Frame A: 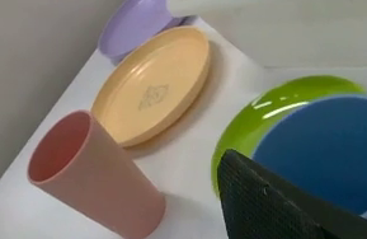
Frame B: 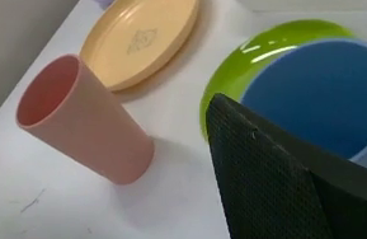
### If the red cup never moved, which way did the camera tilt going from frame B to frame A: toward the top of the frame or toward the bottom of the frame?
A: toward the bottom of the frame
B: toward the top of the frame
B

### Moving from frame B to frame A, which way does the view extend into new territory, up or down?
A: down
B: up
B

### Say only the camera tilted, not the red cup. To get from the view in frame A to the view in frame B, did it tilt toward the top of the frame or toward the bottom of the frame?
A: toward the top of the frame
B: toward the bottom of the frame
B

